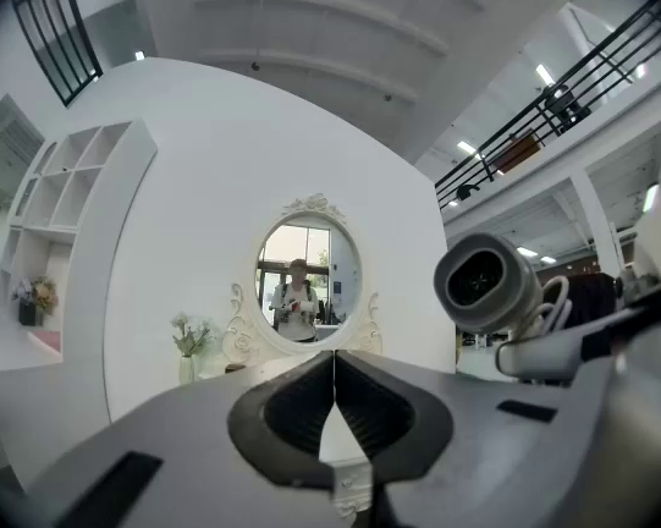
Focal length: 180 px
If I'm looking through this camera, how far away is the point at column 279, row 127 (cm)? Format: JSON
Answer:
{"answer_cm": 94.0}
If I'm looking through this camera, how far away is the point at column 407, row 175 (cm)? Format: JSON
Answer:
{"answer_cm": 115.6}
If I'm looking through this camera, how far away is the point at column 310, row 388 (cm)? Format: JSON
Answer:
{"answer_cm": 8.3}
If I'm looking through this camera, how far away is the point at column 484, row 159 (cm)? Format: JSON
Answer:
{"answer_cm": 227.5}
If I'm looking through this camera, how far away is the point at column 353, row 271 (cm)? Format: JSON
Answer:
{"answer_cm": 87.3}
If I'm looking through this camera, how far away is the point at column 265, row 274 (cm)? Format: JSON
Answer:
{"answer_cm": 74.4}
